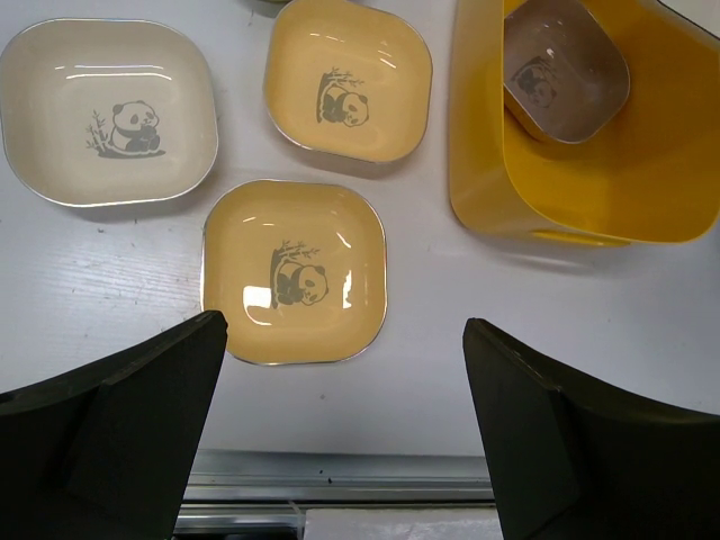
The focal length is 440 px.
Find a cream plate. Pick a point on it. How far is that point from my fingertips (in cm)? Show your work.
Where the fingertips would meet: pixel (341, 323), depth ≈ 14.9 cm
Cream plate: pixel (294, 258), depth ≈ 37.5 cm
Forward = object depth - fingertip depth = 37.5 - 14.9 = 22.6 cm
Right of the fingertips ≈ -5.0 cm
Down from the fingertips ≈ -3.0 cm
Total distance = √(forward² + right² + down²) = √(22.6² + (-5.0)² + (-3.0)²) = 23.3 cm
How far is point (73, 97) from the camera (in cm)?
34.6
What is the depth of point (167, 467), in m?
0.11
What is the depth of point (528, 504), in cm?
9.2
